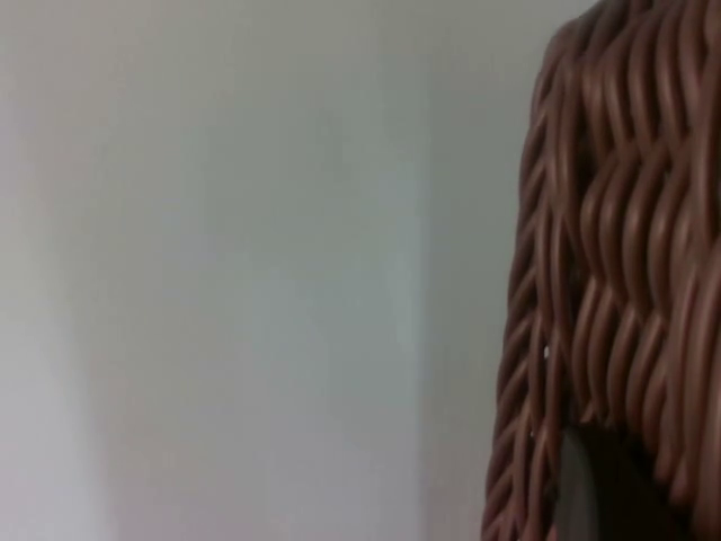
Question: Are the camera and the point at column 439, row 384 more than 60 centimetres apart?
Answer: No.

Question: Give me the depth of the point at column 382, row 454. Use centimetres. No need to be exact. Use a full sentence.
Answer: The distance between the lens and the point at column 382, row 454 is 27 centimetres.

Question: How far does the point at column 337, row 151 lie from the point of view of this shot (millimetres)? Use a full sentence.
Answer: The depth of the point at column 337, row 151 is 241 millimetres.

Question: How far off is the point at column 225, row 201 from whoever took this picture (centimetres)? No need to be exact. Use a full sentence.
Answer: Along the camera's viewing axis, the point at column 225, row 201 is 23 centimetres out.

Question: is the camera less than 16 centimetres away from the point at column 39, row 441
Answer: No.

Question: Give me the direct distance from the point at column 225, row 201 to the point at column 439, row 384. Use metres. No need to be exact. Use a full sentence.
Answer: The estimated distance from the point at column 439, row 384 to the point at column 225, row 201 is 0.11 metres.

